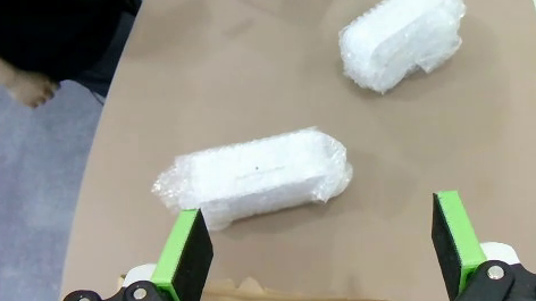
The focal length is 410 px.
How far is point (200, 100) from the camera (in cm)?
50.3
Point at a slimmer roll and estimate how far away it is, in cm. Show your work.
Location: (252, 177)
Edge pixels: (163, 202), (345, 156)
Span in the image = √((345 - 163)² + (202 - 156)²) = 188 px
Physical span ≈ 17.3 cm
Distance = focal length · physical span / span in the image = 410 · 17.3 / 188 = 37.7 cm
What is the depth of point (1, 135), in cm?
155.8
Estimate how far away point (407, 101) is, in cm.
48.9
